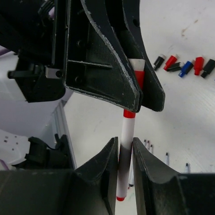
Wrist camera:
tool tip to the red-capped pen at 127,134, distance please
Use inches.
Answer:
Measured from the fingertips, the red-capped pen at 127,134 is 1.0 in away.
